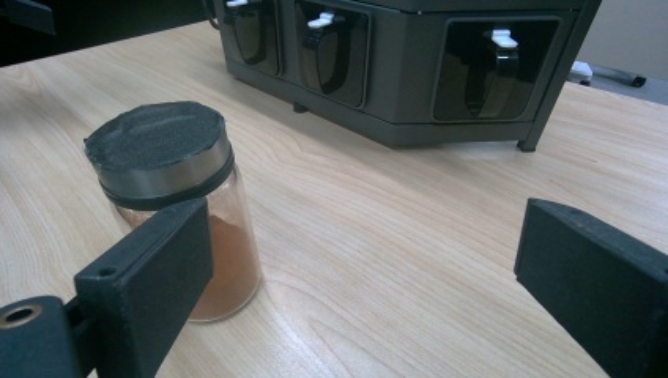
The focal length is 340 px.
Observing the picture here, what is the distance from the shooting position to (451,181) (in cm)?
28.2

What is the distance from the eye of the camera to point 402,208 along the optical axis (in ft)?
0.844

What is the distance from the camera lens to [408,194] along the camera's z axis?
27.0 cm

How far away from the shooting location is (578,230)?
75mm

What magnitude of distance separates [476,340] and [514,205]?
12.1cm

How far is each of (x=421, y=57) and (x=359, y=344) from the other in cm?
21.2

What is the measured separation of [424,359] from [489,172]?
0.179m

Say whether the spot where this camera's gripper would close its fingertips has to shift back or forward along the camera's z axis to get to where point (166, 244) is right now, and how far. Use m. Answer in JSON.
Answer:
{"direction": "back", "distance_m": 0.041}

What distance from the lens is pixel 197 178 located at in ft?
0.473

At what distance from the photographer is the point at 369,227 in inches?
9.58

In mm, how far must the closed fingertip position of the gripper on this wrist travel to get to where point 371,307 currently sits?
103

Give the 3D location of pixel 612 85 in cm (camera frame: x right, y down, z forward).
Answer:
(160.7, -59.6, 196.1)

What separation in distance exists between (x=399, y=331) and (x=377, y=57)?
211 millimetres

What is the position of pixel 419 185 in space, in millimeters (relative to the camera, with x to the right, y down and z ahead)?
(70, -3, 279)

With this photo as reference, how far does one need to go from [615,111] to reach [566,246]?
1.388 ft

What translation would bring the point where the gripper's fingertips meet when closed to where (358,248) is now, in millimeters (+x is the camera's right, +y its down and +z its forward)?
(8, 33, 116)

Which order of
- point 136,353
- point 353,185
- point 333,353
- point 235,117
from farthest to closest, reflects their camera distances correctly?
point 235,117 > point 353,185 > point 333,353 > point 136,353

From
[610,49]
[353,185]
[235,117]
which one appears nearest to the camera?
[353,185]

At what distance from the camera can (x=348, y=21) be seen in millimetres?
283

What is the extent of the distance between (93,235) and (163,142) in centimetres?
14.9

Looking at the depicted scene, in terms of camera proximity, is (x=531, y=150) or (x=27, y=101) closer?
(x=531, y=150)

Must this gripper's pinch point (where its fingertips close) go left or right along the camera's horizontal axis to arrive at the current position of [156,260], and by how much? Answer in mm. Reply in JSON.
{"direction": "left", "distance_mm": 44}

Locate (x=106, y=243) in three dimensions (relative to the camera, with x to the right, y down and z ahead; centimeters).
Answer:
(-15.8, 3.8, 23.7)

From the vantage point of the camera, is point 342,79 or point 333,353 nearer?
point 333,353

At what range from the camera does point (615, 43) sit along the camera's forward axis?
4.197ft

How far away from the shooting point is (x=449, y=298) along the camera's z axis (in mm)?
198

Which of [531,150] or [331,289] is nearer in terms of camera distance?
[331,289]
